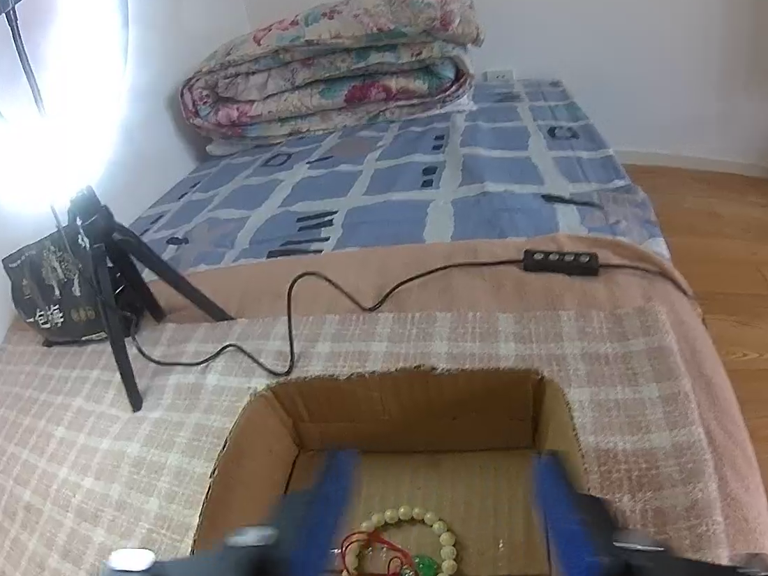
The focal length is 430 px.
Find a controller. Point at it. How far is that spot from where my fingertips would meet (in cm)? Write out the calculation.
Where the fingertips would meet: pixel (442, 460), depth ≈ 12.9 cm
Controller: pixel (562, 260), depth ≈ 36.9 cm
Ahead = object depth - fingertip depth = 36.9 - 12.9 = 24.0 cm
Right of the fingertips ≈ 10.9 cm
Down from the fingertips ≈ -10.9 cm
Distance = √(ahead² + right² + down²) = √(24.0² + 10.9² + (-10.9)²) = 28.5 cm
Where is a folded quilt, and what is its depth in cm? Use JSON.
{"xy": [331, 60], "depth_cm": 79.5}
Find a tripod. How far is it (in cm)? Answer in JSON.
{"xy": [91, 220], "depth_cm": 26.7}
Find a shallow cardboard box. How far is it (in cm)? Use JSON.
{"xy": [415, 408], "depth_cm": 23.7}
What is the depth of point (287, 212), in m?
0.598
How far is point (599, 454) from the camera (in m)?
0.237
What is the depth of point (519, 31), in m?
1.083
